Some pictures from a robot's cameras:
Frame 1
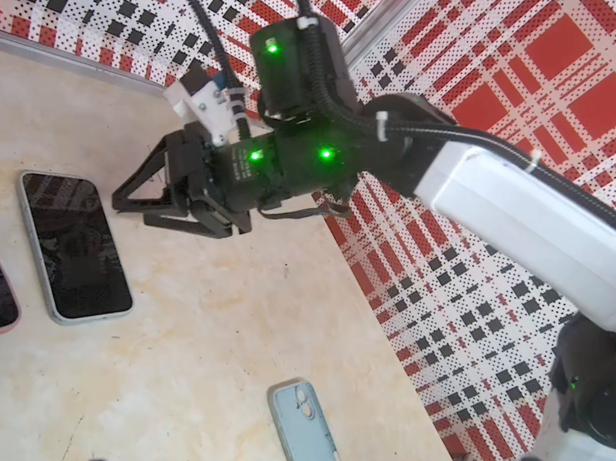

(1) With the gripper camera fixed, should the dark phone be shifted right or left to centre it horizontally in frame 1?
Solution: Right.
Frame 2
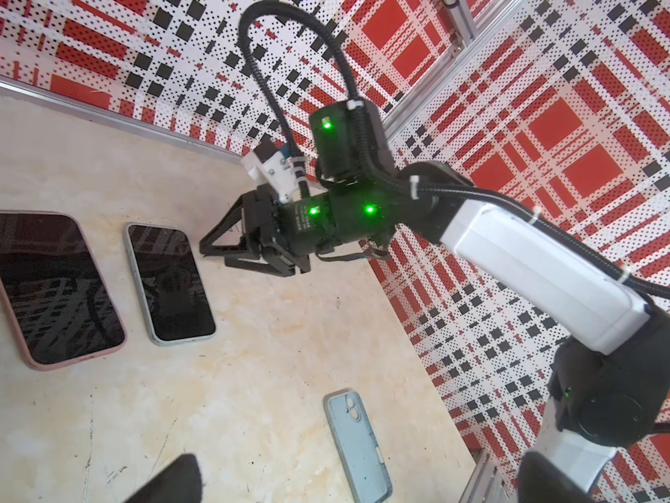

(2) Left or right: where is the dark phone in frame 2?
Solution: Left.
